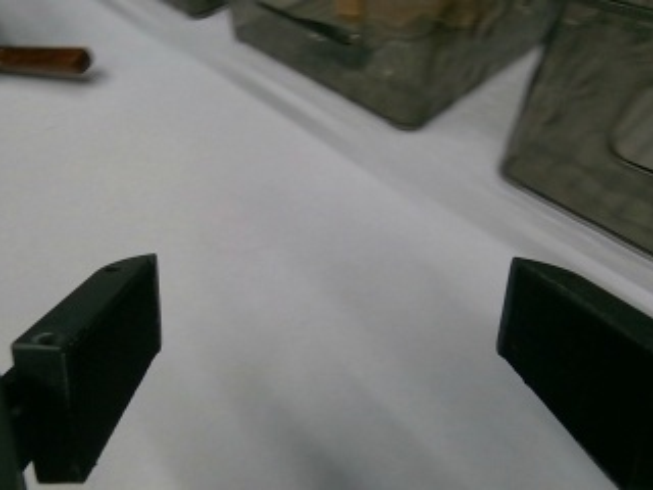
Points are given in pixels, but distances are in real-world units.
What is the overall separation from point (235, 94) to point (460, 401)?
19.2 centimetres

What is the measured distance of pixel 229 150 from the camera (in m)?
0.216

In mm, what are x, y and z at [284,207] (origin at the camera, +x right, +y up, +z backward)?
(-19, 16, -192)

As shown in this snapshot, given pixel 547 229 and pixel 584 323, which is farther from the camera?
pixel 547 229

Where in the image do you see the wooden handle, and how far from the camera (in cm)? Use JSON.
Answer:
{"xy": [31, 62], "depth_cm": 25.5}

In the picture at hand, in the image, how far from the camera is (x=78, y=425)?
6.3 centimetres

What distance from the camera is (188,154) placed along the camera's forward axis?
0.215 metres

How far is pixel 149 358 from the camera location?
0.292 ft

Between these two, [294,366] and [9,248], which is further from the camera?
[9,248]

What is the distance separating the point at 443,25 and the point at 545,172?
73mm

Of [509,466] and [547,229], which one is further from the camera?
[547,229]

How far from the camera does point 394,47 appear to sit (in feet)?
0.641

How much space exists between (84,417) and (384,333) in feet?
0.353

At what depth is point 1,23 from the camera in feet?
1.020

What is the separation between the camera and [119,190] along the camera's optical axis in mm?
201

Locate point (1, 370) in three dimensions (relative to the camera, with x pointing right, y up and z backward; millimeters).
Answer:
(-115, -45, -146)

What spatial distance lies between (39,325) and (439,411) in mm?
116

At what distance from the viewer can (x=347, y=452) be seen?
0.435 feet
